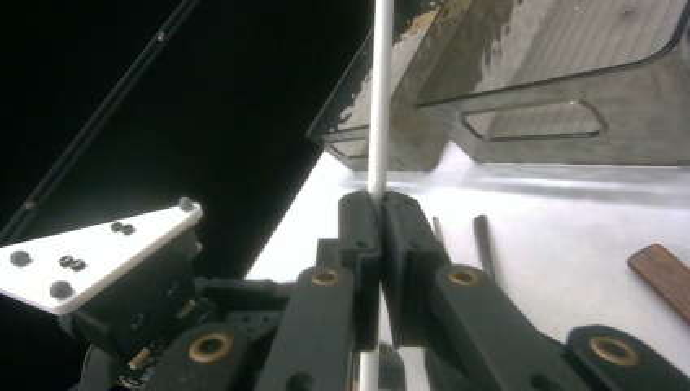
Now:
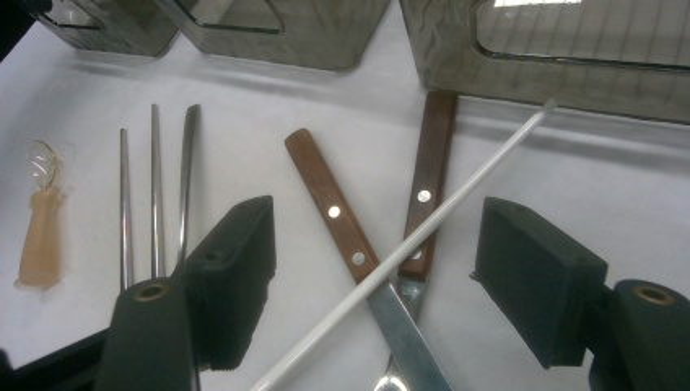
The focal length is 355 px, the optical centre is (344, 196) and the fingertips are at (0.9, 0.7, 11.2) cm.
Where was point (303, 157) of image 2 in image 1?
[671, 284]
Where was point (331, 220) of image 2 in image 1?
out of view
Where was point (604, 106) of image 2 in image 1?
out of view
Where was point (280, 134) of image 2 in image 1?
[609, 248]
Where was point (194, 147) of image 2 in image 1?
[493, 263]
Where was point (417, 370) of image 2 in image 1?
out of view
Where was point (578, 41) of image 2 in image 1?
out of view
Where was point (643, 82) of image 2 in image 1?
out of view
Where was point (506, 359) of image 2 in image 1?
out of view
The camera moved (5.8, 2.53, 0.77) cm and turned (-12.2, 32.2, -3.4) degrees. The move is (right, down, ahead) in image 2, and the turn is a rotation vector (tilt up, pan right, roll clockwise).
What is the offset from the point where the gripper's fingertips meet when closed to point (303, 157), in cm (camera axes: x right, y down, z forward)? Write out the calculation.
Match in image 1: (671, 284)
Lens distortion: small
With the camera's turn undone = (671, 284) rotated by (12.2, -32.2, 3.4) degrees = (403, 202)
Parallax in x = 403 - 303 = 100 px
Pixels from centre = 403 - 344 = 59 px
Depth = (focal length · move right - pixels from centre · move ahead) / parallax = (355 · 5.8 - 59 · 0.77) / 100 = (2059 - 45.43) / 100 = 2013.57 / 100 = 20.1 cm
Right of the camera = (x - centre x) · depth / focal length = (303 - 344) · 20.1 / 355 = -2.3 cm
Down from the camera = (y - centre y) · depth / focal length = (157 - 196) · 20.1 / 355 = -2.2 cm
Offset = (right, down, depth) - fingertips = (-2.3, -2.2, 20.1) - (0.9, 0.7, 11.2) = (-3.2, -2.9, 8.9) cm
Between the fingers? no
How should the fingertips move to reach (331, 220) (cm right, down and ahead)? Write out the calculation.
Match in image 1: out of view, so can't triangulate
Depth by eye ≈ 17.4 cm
Right of the camera = (x - centre x) · depth / focal length = (331 - 344) · 17.4 / 355 = -0.6 cm
Down from the camera = (y - centre y) · depth / focal length = (220 - 196) · 17.4 / 355 = 1.2 cm
Offset = (right, down, depth) - fingertips = (-0.6, 1.2, 17.4) - (0.9, 0.7, 11.2) = (-1.5, 0.5, 6.2) cm
Between the fingers? no
